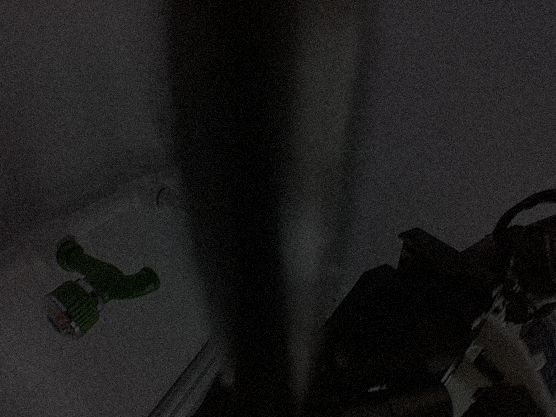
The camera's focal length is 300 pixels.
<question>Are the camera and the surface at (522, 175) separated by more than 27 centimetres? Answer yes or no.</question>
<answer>yes</answer>
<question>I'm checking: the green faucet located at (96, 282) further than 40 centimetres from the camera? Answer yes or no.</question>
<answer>no</answer>
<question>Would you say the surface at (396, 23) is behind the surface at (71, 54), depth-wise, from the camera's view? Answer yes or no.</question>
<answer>yes</answer>
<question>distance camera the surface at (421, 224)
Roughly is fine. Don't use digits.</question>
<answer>sixty-four centimetres</answer>
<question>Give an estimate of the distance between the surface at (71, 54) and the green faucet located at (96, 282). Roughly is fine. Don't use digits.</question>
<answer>thirty centimetres</answer>
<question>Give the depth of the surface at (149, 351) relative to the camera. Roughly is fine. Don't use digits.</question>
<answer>thirty-four centimetres</answer>
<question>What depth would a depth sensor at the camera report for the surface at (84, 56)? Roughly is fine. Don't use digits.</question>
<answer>thirty-one centimetres</answer>
